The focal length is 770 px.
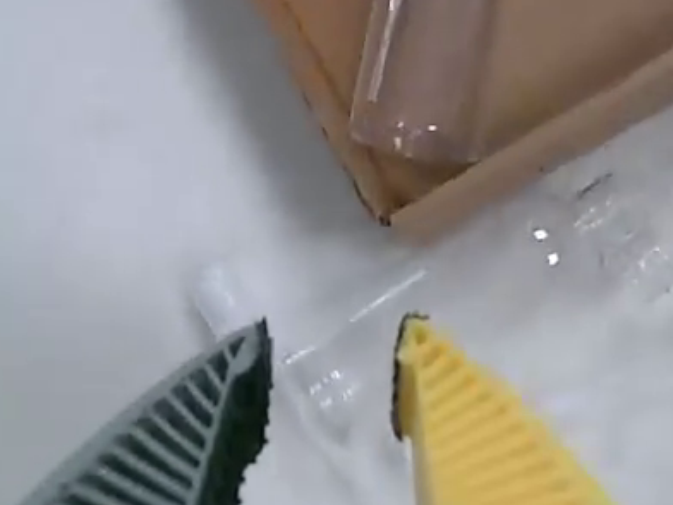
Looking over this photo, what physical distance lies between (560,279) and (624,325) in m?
0.024

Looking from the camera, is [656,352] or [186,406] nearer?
[186,406]

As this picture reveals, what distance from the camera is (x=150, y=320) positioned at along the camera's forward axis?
0.985 ft

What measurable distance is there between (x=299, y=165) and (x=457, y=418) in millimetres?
190

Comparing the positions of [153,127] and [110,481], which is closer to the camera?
[110,481]

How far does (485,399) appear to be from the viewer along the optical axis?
0.370 feet

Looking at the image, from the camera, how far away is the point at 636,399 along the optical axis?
24.4 cm

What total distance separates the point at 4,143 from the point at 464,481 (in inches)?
11.82

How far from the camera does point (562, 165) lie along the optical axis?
260 mm

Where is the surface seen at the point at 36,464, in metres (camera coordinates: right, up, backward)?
(-0.118, -0.084, -0.309)

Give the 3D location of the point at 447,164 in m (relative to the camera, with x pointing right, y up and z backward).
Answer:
(0.039, 0.031, -0.273)

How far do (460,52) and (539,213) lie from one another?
65 mm

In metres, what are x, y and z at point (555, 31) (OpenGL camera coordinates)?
(0.076, 0.077, -0.268)

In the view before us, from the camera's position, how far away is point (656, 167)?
24.9 cm

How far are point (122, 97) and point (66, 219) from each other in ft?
0.183

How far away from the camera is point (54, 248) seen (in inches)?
12.69

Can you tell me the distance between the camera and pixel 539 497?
0.094 metres

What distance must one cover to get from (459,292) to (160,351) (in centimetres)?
11.6

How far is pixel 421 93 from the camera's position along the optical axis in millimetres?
277

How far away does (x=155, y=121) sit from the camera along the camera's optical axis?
12.29 inches

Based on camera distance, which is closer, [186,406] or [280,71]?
[186,406]
